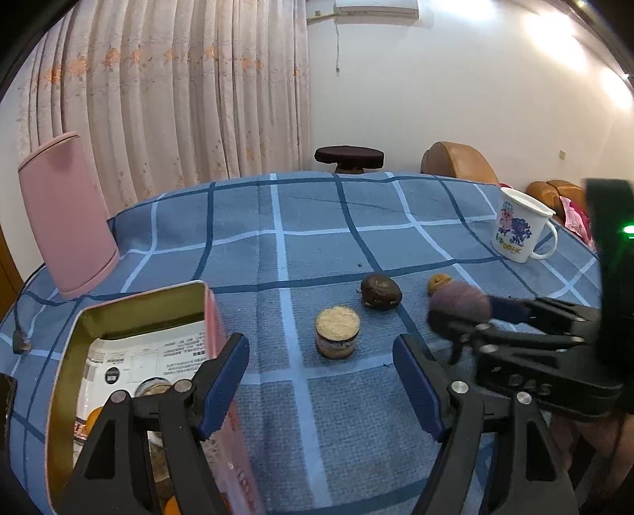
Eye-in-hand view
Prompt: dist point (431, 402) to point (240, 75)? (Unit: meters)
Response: Approx. 1.775 m

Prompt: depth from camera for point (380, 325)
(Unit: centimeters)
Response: Approx. 20.7 cm

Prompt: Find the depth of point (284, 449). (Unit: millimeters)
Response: Approx. 121 mm

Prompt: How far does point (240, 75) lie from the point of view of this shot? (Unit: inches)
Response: Approx. 44.1 in

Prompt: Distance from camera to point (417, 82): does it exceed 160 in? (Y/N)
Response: N

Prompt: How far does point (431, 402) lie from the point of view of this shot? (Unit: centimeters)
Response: Approx. 6.4 cm

